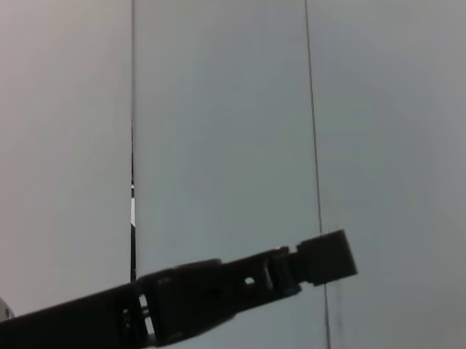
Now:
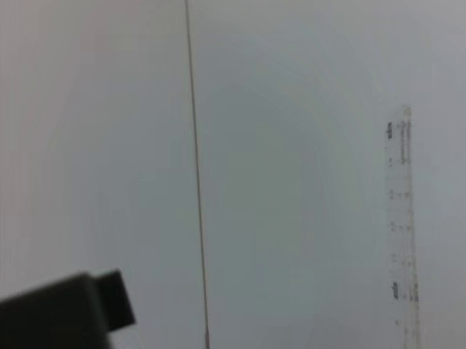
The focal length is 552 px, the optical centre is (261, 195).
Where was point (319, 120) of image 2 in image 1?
[429, 128]
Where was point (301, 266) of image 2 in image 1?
[413, 257]
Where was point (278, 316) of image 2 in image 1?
[393, 301]
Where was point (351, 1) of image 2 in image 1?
[458, 24]
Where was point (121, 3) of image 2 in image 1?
[249, 33]
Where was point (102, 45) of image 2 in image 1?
[232, 69]
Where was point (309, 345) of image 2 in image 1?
[422, 327]
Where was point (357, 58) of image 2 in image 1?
[464, 74]
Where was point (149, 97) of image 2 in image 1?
[274, 113]
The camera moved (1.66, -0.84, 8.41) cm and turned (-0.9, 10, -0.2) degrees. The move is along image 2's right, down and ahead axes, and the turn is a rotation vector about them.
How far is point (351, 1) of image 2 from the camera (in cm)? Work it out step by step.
Same point in image 1: (458, 24)
Lens distortion: small
Corrected for the turn = (458, 24) rotated by (0.9, -10, 0.2) degrees = (356, 23)
Parallax in y = 23 − 1 = 22 px
Pixels from centre = 23 − 195 = -172 px
Depth = (focal length × move down − pixels from centre × move ahead) ÷ parallax = (552 × (-0.84) − (-172) × 8.41) ÷ 22 = (-463.68 − (-1446.52)) ÷ 22 = 982.84 ÷ 22 = 44.7 cm
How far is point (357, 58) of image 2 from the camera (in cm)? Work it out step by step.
Same point in image 1: (464, 74)
Lens distortion: small
Corrected for the turn = (464, 74) rotated by (0.9, -10, 0.2) degrees = (361, 71)
Parallax in y = 71 − 58 = 13 px
Pixels from centre = 71 − 195 = -124 px
Depth = (focal length × move down − pixels from centre × move ahead) ÷ parallax = (552 × (-0.84) − (-124) × 8.41) ÷ 13 = (-463.68 − (-1042.84)) ÷ 13 = 579.16 ÷ 13 = 44.6 cm
